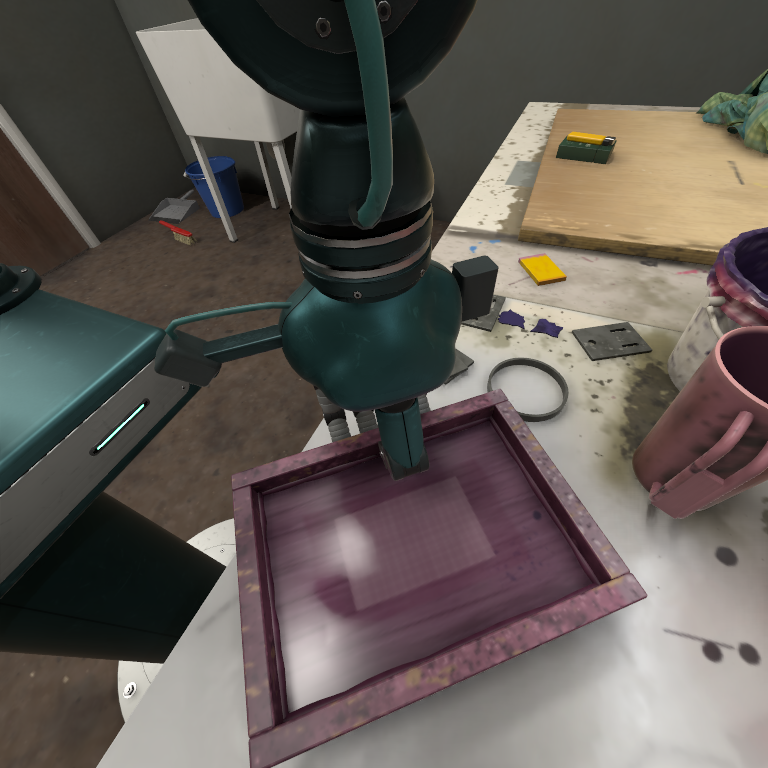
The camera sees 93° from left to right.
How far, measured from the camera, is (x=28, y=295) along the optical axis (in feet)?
1.146

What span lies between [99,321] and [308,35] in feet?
1.090

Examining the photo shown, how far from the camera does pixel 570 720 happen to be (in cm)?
21.2

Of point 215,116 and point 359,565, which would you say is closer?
point 359,565

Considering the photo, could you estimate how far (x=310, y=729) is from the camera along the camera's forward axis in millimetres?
175

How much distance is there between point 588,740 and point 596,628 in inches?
2.29

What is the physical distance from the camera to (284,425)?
1.210m

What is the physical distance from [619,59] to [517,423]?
5.755ft

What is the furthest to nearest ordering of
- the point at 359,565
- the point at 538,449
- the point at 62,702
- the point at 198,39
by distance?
the point at 198,39
the point at 62,702
the point at 538,449
the point at 359,565

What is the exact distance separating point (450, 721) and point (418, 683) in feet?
0.204

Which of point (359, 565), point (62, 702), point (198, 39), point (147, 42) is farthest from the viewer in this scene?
point (147, 42)

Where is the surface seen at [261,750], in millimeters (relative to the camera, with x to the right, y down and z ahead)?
(-58, 175, 172)

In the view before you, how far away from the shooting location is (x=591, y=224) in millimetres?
524

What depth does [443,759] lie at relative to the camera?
0.205m

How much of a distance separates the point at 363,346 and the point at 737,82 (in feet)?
6.277

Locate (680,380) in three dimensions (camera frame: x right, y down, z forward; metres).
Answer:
(0.286, -0.003, 0.348)

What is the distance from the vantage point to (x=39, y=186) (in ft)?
5.990

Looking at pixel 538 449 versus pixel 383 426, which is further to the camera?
pixel 538 449

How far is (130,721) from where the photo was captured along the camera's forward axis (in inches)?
8.85

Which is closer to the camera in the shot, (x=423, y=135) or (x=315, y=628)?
(x=315, y=628)

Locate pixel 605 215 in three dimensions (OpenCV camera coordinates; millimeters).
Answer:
(330, -251, 537)

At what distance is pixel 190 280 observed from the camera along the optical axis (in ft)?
5.953

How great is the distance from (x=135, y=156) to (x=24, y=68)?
21.57 inches
